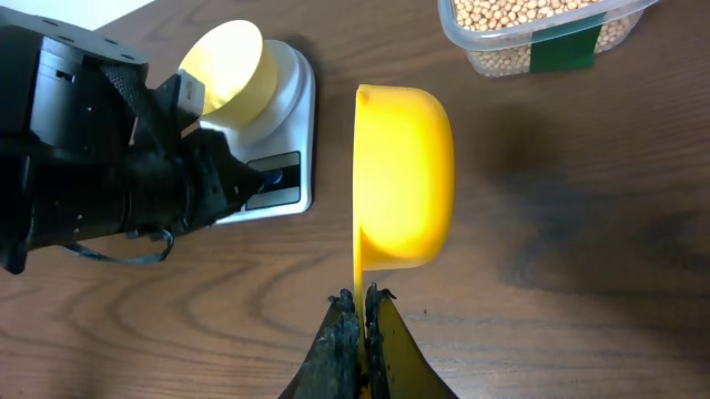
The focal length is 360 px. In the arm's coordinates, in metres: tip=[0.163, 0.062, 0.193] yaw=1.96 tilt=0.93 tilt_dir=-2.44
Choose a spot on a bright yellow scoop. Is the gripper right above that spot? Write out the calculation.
Bright yellow scoop: pixel (405, 177)
Where the gripper would land: (455, 354)
Error right in the picture ≈ 0.019 m (measured parallel to the ground, though from here the point appears left of the landing spot)
Error up in the picture ≈ 0.038 m
Picture right, in the arm's axes = (cos(yaw), sin(yaw)) = (cos(1.96), sin(1.96)) = (-0.379, 0.925)
Picture up, in the arm's axes = (-sin(yaw), cos(yaw)) = (-0.925, -0.379)
Move = error right · picture right + error up · picture up = 0.019 · (-0.379, 0.925) + 0.038 · (-0.925, -0.379) = (-0.042, 0.003) m
Goal = tip + move = (0.163, 0.062) + (-0.042, 0.003) = (0.121, 0.065) m
Length of the move = √((-0.042)² + 0.003²) = 0.042 m
Lined up (within 0.02 m)? 0.042 ≥ 0.02, so no
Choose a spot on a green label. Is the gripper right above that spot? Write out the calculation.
Green label: pixel (566, 51)
Where the gripper would land: (455, 354)
Error right in the picture ≈ 0.116 m
Error up in the picture ≈ 0.218 m
Picture right, in the arm's axes = (cos(yaw), sin(yaw)) = (cos(1.96), sin(1.96)) = (-0.379, 0.925)
Picture up, in the arm's axes = (-sin(yaw), cos(yaw)) = (-0.925, -0.379)
Move = error right · picture right + error up · picture up = 0.116 · (-0.379, 0.925) + 0.218 · (-0.925, -0.379) = (-0.246, 0.025) m
Goal = tip + move = (0.163, 0.062) + (-0.246, 0.025) = (-0.083, 0.087) m
Length of the move = √((-0.246)² + 0.025²) = 0.247 m
Lined up (within 0.02 m)? 0.247 ≥ 0.02, so no
